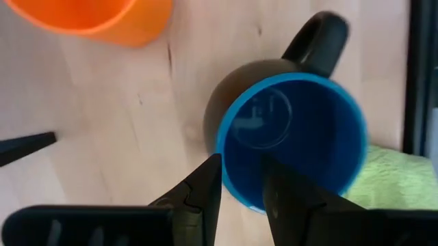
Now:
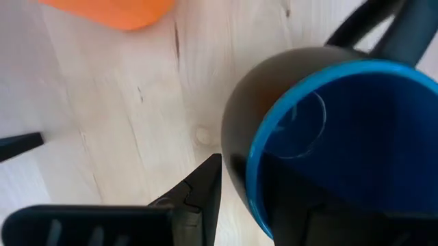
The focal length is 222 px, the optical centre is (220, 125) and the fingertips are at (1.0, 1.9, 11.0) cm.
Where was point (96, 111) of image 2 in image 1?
[102, 113]
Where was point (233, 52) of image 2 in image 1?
[216, 62]
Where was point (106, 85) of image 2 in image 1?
[111, 91]
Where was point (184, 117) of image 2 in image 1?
[176, 116]
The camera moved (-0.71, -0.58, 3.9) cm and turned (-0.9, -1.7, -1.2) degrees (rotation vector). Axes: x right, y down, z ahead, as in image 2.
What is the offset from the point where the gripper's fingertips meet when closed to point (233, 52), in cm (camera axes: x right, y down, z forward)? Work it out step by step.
In image 1: (216, 62)
Lens distortion: small
With the camera's turn undone = (216, 62) rotated by (0.9, 1.7, 1.2) degrees = (224, 58)
Parallax in x = 224 - 233 = -9 px, too small to triangulate
Depth ≈ 17.7 cm
Right of the camera = (x - centre x) × depth / focal length = (233 - 220) × 17.7 / 222 = 1.0 cm
Down from the camera = (y - centre y) × depth / focal length = (52 - 125) × 17.7 / 222 = -5.8 cm
Offset = (right, down, depth) - fingertips = (1.0, -5.8, 17.7) - (1.0, 1.9, 11.0) = (0.0, -7.7, 6.7) cm
Is that point where the fingertips would close? no
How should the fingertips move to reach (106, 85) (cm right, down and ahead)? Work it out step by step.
In image 1: (111, 91)
Lens distortion: small, but the point shifts too little to triangulate reliably
Depth ≈ 18.3 cm
Right of the camera = (x - centre x) × depth / focal length = (106 - 220) × 18.3 / 222 = -9.4 cm
Down from the camera = (y - centre y) × depth / focal length = (85 - 125) × 18.3 / 222 = -3.3 cm
Offset = (right, down, depth) - fingertips = (-9.4, -3.3, 18.3) - (1.0, 1.9, 11.0) = (-10.4, -5.2, 7.3) cm
Is that point where the fingertips would close? no
